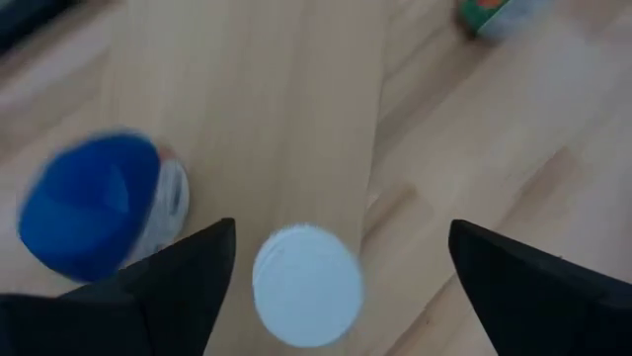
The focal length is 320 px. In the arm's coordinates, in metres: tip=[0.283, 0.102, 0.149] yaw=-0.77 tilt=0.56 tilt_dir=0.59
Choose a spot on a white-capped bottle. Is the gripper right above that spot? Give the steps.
White-capped bottle: at (307, 285)
Where the gripper would land: (336, 237)
Offset right in the picture ~ -0.012 m
Offset up in the picture ~ -0.019 m
Picture right, in the arm's axes = (cos(yaw), sin(yaw)) = (cos(-0.77), sin(-0.77)) = (0.718, -0.696)
Picture up, in the arm's axes = (-sin(yaw), cos(yaw)) = (0.696, 0.718)
Move = offset right * picture right + offset up * picture up = -0.012 * (0.718, -0.696) + (-0.019) * (0.696, 0.718) = (-0.022, -0.005) m
Target = tip + move = (0.283, 0.102) + (-0.022, -0.005) = (0.261, 0.097) m
Distance to move = sqrt((-0.022)**2 + (-0.005)**2) = 0.023 m
Lined up (within 0.02 m)? 0.023 >= 0.02, so no
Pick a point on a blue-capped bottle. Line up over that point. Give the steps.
Blue-capped bottle: at (91, 206)
Where the gripper would land: (336, 237)
Offset right in the picture ~ -0.097 m
Offset up in the picture ~ 0.012 m
Picture right, in the arm's axes = (cos(yaw), sin(yaw)) = (cos(-0.77), sin(-0.77)) = (0.718, -0.696)
Picture up, in the arm's axes = (-sin(yaw), cos(yaw)) = (0.696, 0.718)
Move = offset right * picture right + offset up * picture up = -0.097 * (0.718, -0.696) + 0.012 * (0.696, 0.718) = (-0.061, 0.076) m
Target = tip + move = (0.283, 0.102) + (-0.061, 0.076) = (0.222, 0.178) m
Distance to move = sqrt((-0.061)**2 + 0.076**2) = 0.097 m
Lined up before the move (within 0.02 m)? 0.097 >= 0.02, so no
